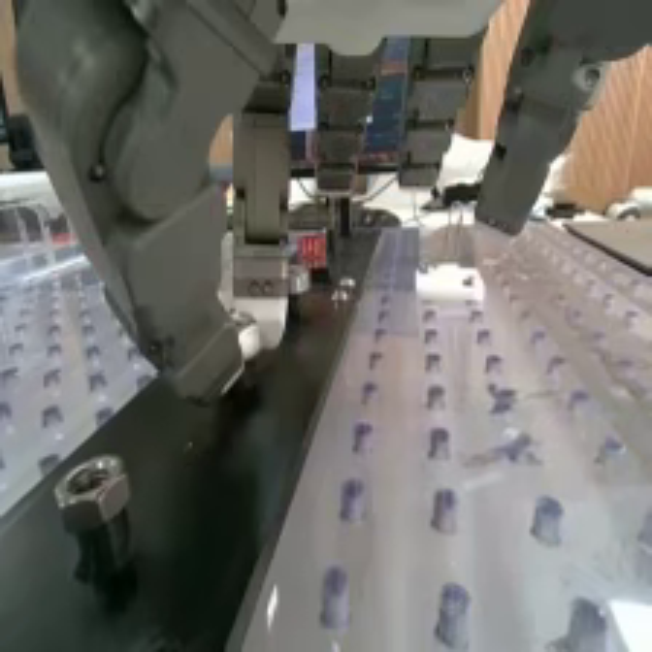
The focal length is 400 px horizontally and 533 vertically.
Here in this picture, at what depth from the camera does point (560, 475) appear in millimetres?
107

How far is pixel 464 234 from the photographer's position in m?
0.394

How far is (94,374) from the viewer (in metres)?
0.183

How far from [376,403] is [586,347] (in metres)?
0.098

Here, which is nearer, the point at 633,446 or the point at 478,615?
the point at 478,615

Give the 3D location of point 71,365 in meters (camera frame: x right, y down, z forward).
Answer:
(-0.126, 0.015, 0.193)

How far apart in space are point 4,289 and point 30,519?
0.315 m

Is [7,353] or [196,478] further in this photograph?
[7,353]

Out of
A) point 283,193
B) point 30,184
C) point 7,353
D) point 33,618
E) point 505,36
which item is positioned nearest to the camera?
point 33,618

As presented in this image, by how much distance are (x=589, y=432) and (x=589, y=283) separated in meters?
0.150

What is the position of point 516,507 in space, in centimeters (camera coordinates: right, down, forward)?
(4.7, 3.4, 9.9)

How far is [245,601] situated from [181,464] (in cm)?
4.4

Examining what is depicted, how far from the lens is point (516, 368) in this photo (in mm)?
159

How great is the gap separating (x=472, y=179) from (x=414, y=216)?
23.6 centimetres

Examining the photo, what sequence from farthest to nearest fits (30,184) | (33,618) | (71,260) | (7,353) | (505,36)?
(505,36)
(30,184)
(71,260)
(7,353)
(33,618)

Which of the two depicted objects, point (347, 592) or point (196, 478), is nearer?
point (347, 592)

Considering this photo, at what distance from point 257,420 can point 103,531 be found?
5.2cm

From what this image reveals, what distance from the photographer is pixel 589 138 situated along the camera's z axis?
2204mm

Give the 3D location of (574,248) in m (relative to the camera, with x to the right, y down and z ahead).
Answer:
(0.195, -0.046, 0.316)

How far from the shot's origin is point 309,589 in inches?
3.32

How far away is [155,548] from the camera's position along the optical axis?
8.7cm

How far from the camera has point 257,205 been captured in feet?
0.453

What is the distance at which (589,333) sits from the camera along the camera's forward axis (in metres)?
0.182
